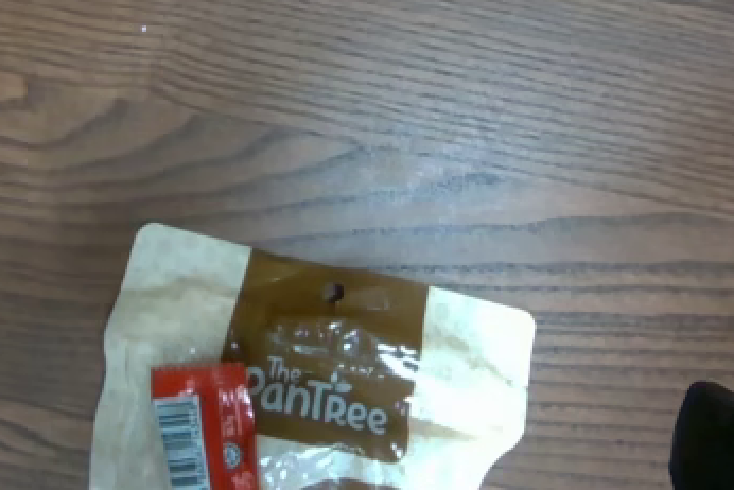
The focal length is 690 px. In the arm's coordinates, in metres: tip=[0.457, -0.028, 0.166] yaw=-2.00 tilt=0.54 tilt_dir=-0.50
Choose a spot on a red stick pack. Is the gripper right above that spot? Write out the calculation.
Red stick pack: at (202, 406)
Where the gripper would land: (280, 306)
Gap right in the picture ≈ -0.026 m
Gap up in the picture ≈ -0.033 m
Picture right, in the arm's axes = (cos(yaw), sin(yaw)) = (cos(-2.00), sin(-2.00)) = (-0.416, -0.909)
Picture up, in the arm's axes = (-sin(yaw), cos(yaw)) = (0.909, -0.416)
Move = gap right × picture right + gap up × picture up = -0.026 × (-0.416, -0.909) + (-0.033) × (0.909, -0.416) = (-0.019, 0.037) m
New position = tip + move = (0.457, -0.028) + (-0.019, 0.037) = (0.438, 0.009) m
Distance to move = √((-0.019)² + 0.037²) = 0.042 m
Lined up (within 0.02 m)? 0.042 ≥ 0.02, so no
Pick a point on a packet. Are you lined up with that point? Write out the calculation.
Packet: at (380, 357)
Where the gripper would land: (280, 306)
Gap right in the picture ≈ 0.036 m
Gap up in the picture ≈ -0.018 m
Picture right, in the arm's axes = (cos(yaw), sin(yaw)) = (cos(-2.00), sin(-2.00)) = (-0.416, -0.909)
Picture up, in the arm's axes = (-sin(yaw), cos(yaw)) = (0.909, -0.416)
Move = gap right × picture right + gap up × picture up = 0.036 × (-0.416, -0.909) + (-0.018) × (0.909, -0.416) = (-0.031, -0.025) m
New position = tip + move = (0.457, -0.028) + (-0.031, -0.025) = (0.426, -0.053) m
Distance to move = √((-0.031)² + (-0.025)²) = 0.040 m
Lined up (within 0.02 m)? 0.040 ≥ 0.02, so no
